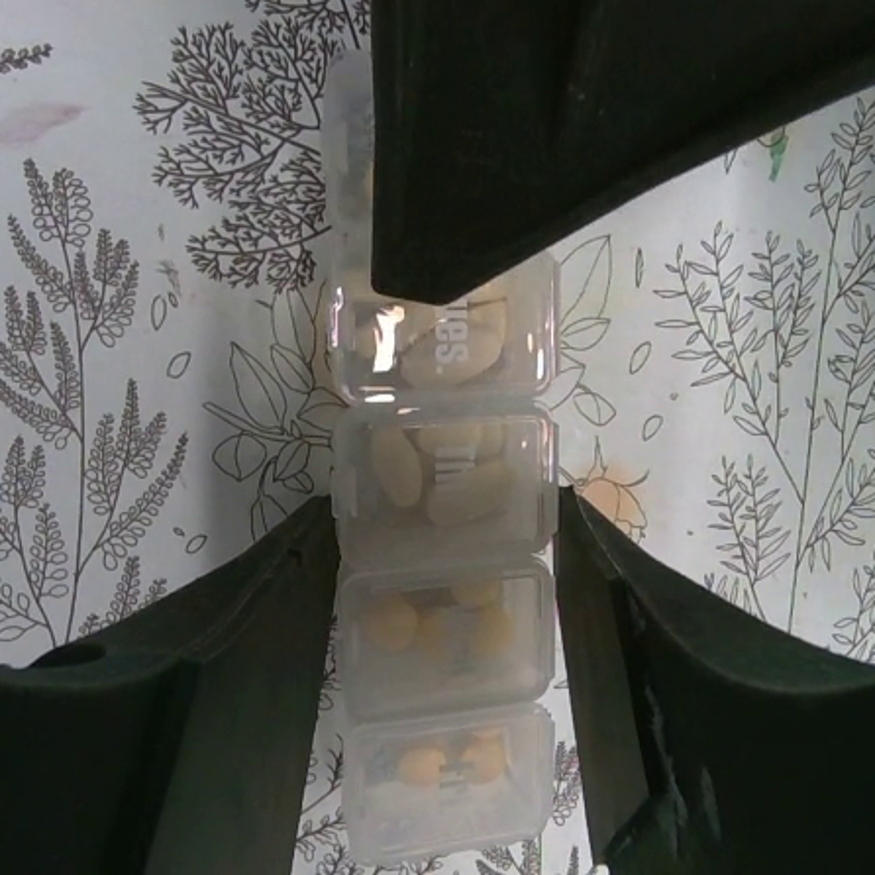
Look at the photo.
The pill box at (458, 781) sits five centimetres from the gripper's fingertips.
